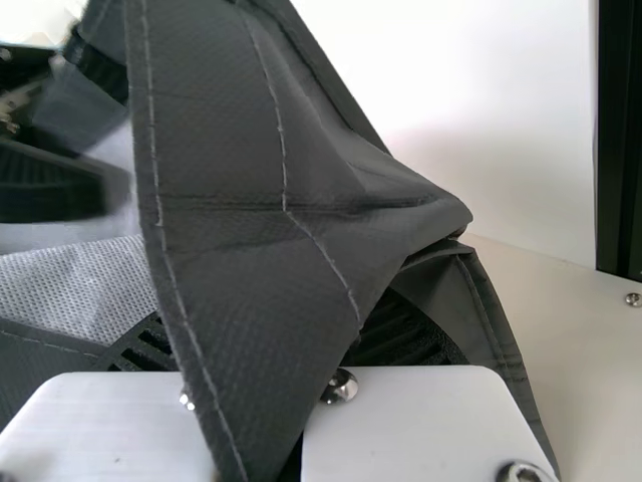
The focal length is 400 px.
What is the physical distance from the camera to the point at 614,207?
300mm

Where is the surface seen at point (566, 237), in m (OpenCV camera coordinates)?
(0.225, -0.003, 0.360)

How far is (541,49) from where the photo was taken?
0.25 meters

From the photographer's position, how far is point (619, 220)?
306 mm

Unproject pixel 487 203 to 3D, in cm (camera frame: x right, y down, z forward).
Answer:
(16.8, -3.8, 39.9)

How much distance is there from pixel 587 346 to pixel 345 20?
345 millimetres

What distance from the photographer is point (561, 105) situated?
267 millimetres

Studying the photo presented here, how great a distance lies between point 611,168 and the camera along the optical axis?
0.906ft

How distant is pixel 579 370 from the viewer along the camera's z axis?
1.047 feet

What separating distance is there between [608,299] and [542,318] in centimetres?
5.6

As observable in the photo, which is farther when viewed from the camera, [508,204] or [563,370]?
[508,204]

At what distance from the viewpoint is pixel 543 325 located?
354mm

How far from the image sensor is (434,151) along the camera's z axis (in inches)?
15.42

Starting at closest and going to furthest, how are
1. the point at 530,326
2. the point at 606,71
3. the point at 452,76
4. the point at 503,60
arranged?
the point at 606,71
the point at 503,60
the point at 452,76
the point at 530,326

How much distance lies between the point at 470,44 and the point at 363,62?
0.11 metres

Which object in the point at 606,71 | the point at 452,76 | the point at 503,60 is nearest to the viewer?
the point at 606,71

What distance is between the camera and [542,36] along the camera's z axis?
240 mm

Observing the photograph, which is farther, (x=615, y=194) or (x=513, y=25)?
(x=615, y=194)

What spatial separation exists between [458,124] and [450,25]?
0.289 feet

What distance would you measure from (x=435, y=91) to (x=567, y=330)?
0.24 m

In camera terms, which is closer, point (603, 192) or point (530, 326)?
point (603, 192)

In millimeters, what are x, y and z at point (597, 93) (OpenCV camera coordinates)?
(172, -91, 243)

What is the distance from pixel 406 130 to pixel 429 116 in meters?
0.04
